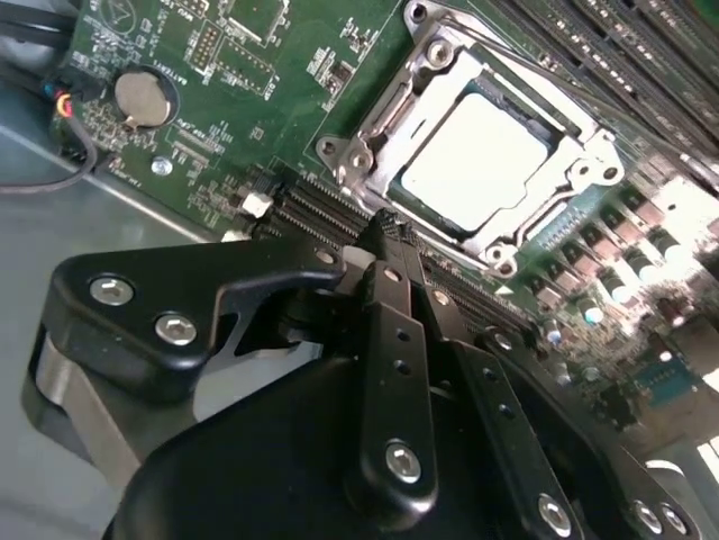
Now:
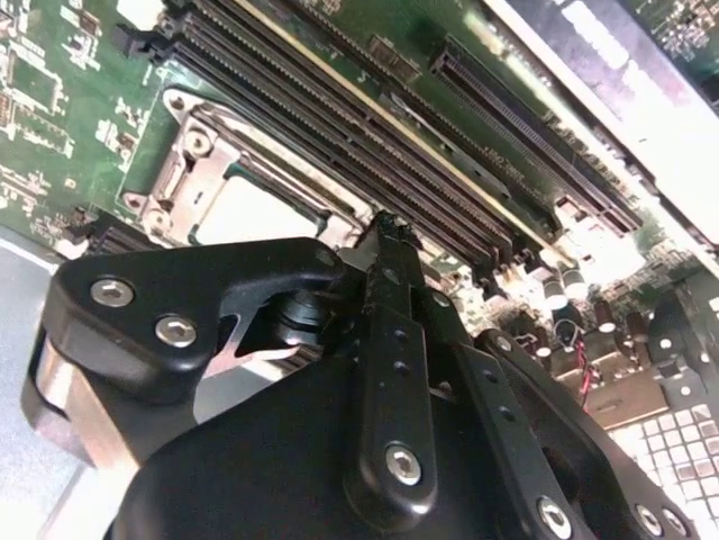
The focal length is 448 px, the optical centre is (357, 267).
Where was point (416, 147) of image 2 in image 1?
[679, 40]
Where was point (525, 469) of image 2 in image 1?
on the gripper
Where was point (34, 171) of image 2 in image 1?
[218, 122]
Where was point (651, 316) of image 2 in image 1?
out of view
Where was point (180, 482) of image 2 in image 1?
on the gripper
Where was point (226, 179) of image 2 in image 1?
[459, 100]
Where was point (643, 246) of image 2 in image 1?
out of view
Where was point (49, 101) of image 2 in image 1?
[267, 30]
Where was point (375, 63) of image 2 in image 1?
out of view
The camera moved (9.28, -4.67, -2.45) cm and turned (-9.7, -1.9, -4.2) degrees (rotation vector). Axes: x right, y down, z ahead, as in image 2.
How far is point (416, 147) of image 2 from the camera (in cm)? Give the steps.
Match in image 1: (679, 40)
Lens distortion: small
With the camera's turn undone = (679, 40) rotated by (9.7, 1.9, 4.2) degrees = (760, -44)
Shift in x = 760 − 416 = 344 px
Pixels from centre = 760 − 357 = 403 px
Depth = (focal length × move right − pixels from centre × move ahead) ÷ shift = (448 × 9.28 − 403 × (-2.45)) ÷ 344 = (4157.44 − (-987.35)) ÷ 344 = 5144.79 ÷ 344 = 15.0 cm
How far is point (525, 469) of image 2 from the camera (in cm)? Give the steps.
Match in image 1: it moves with the camera, so can't triangulate
Depth by eye ≈ 6.9 cm
